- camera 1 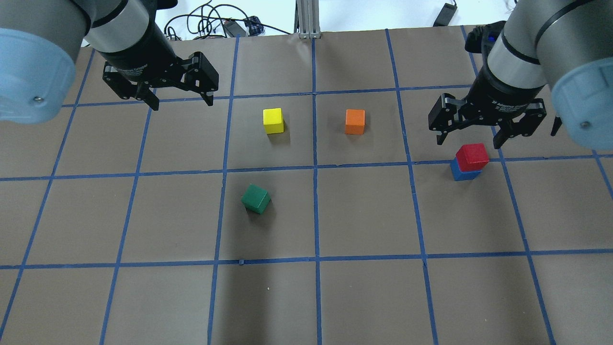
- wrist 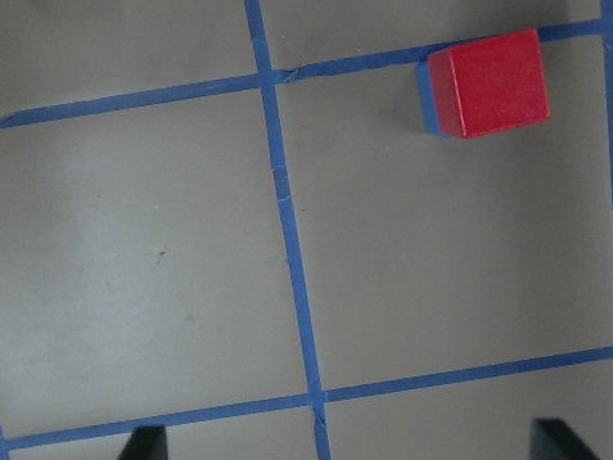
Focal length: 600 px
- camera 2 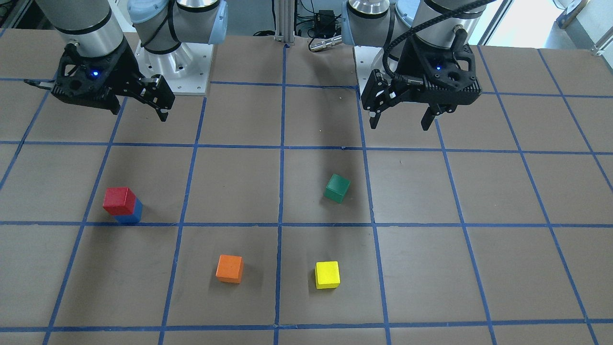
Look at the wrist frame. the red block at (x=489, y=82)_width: 2.0 inches
